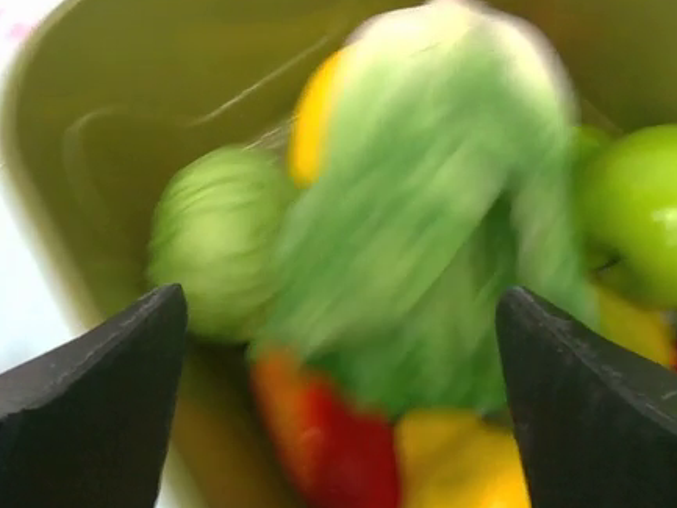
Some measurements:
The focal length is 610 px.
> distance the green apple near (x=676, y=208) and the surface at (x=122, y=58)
It's about 27.3 cm.
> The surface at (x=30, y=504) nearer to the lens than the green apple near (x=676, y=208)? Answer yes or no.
Yes.
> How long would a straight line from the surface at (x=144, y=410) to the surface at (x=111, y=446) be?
1.4 cm or so.
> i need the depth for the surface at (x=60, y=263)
24.7 cm.
